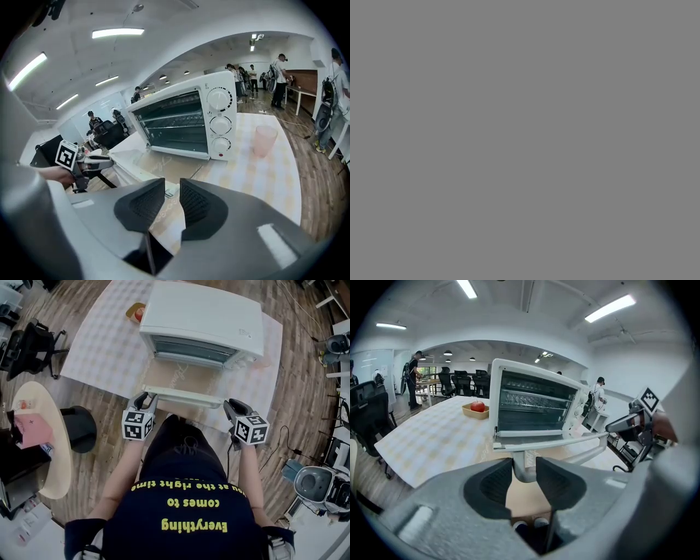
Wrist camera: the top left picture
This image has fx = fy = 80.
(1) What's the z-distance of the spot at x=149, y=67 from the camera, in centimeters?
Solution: Estimated at 305.4 centimeters.
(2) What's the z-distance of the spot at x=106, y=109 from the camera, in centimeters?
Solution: Estimated at 404.6 centimeters.
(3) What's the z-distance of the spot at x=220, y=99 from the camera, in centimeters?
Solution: Estimated at 14.1 centimeters.
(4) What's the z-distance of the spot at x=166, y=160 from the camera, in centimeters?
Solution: Estimated at 37.1 centimeters.
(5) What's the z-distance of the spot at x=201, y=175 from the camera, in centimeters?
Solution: Estimated at 25.9 centimeters.
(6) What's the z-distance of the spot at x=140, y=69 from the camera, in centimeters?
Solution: Estimated at 341.1 centimeters.
